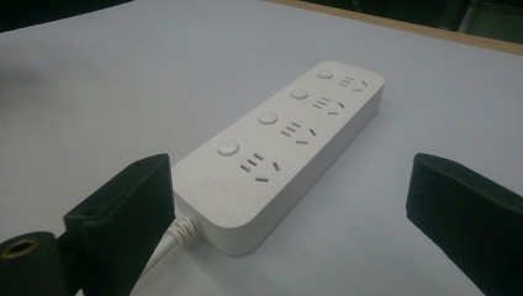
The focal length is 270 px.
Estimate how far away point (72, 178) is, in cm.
21.1
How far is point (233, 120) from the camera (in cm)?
25.9
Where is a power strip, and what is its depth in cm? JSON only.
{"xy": [284, 144], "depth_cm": 18.3}
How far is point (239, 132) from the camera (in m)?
0.196
